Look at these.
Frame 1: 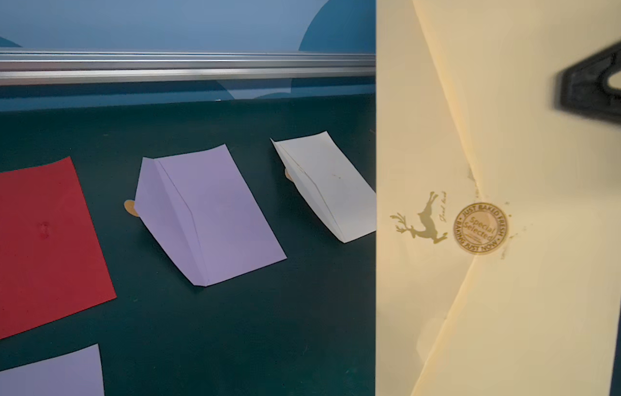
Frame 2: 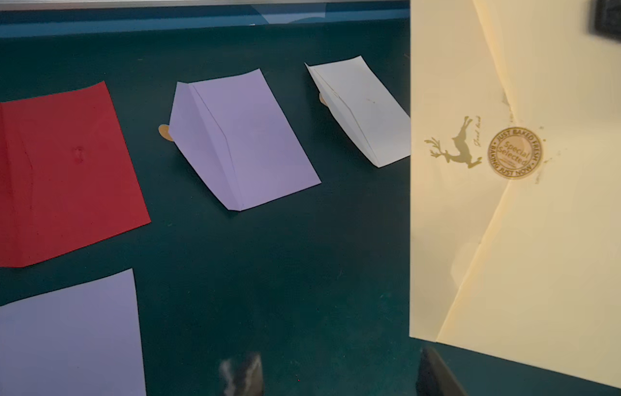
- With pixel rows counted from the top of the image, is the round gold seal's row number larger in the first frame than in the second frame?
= yes
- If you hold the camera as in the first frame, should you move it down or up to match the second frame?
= down
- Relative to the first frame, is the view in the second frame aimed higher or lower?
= lower
